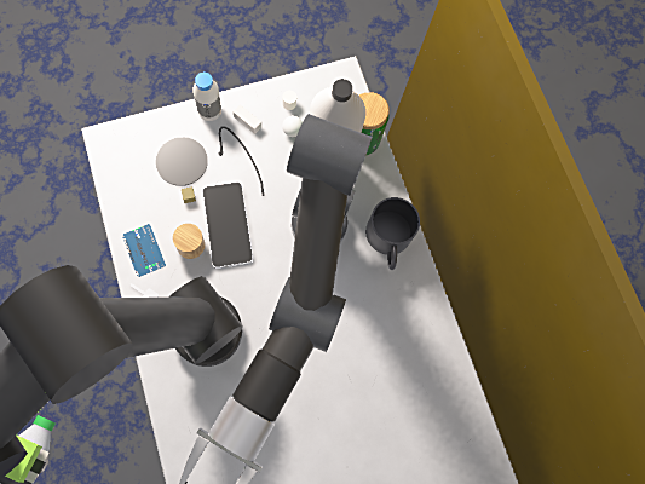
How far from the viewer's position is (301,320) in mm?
914

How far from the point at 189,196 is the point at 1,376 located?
612 millimetres

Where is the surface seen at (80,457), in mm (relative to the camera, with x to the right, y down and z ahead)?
(-679, 605, 1977)

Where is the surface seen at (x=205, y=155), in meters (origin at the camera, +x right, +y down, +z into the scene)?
(-0.219, -0.162, 1.296)

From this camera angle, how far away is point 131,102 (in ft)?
7.44

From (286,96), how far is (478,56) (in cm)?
35.6

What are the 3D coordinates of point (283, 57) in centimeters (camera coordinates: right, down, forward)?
(-13.1, -62.6, 234.6)

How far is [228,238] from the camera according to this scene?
1253mm

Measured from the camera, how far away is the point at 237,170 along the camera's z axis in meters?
1.30

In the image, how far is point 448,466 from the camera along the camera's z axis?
118.7 cm

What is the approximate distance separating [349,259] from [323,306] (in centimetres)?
35.6

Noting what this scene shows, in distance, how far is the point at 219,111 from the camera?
1308 millimetres

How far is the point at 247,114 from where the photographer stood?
4.267ft

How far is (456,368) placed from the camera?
4.035ft

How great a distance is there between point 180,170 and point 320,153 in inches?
21.21

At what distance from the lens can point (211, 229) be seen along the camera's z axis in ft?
4.12
